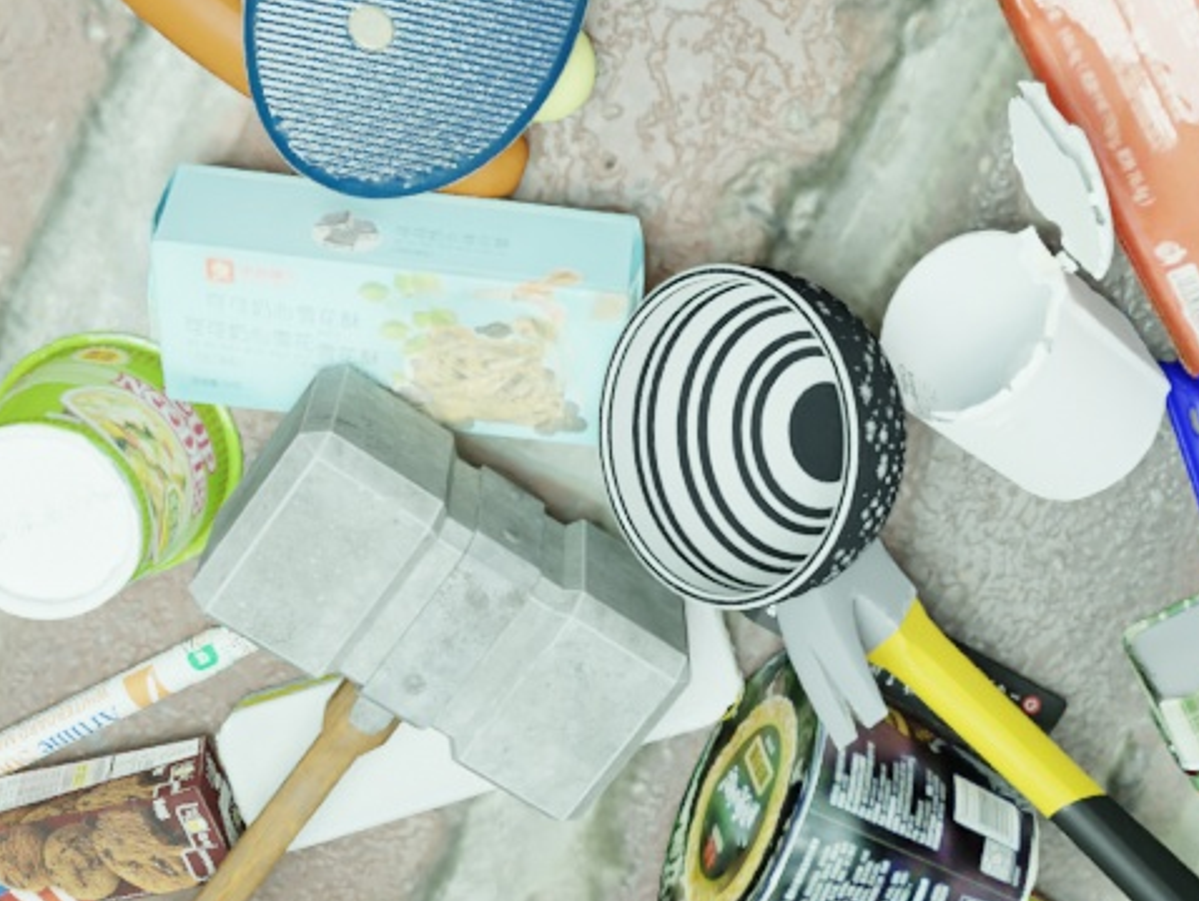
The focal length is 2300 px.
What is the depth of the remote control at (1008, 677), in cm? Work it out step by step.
Edge pixels: (757, 610), (1063, 721)
Physical span across the line of sight ≈ 13.3 cm
Span in pixels = √((1063 − 757)² + (721 − 610)²) = 326 px
Depth = focal length × physical span ÷ span in pixels = 2300 × 13.3 ÷ 326 = 93.8 cm
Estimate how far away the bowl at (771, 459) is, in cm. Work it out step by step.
Edge pixels: (747, 265), (747, 611)
Physical span across the line of sight ≈ 12.4 cm
Span in pixels = 611 − 265 = 346 px
Depth = focal length × physical span ÷ span in pixels = 2300 × 12.4 ÷ 346 = 82.4 cm
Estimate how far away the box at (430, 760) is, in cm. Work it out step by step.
Edge pixels: (228, 787), (731, 644)
Physical span across the line of sight ≈ 21.0 cm
Span in pixels = √((731 − 228)² + (787 − 644)²) = 523 px
Depth = focal length × physical span ÷ span in pixels = 2300 × 21.0 ÷ 523 = 92.4 cm
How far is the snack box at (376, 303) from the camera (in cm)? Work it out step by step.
Edge pixels: (147, 247), (638, 303)
Physical span across the line of sight ≈ 18.3 cm
Span in pixels = √((638 − 147)² + (303 − 247)²) = 494 px
Depth = focal length × physical span ÷ span in pixels = 2300 × 18.3 ÷ 494 = 85.2 cm
